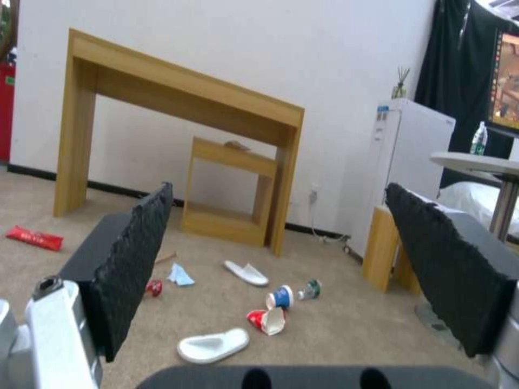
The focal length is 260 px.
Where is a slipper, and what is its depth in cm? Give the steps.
Pixel: (206, 349)
Endpoints: (179, 354), (248, 340)
Size in pixels = √((248 - 179)² + (354 - 340)²) = 70 px
Real size ≈ 24.4 cm
Distance from the camera = focal length · real size / size in pixels = 260 · 24.4 / 70 = 90.6 cm
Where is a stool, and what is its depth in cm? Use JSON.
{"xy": [206, 220], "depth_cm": 175.7}
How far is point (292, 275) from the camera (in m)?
1.574
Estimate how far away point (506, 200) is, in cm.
134.7
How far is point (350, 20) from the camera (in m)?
2.328
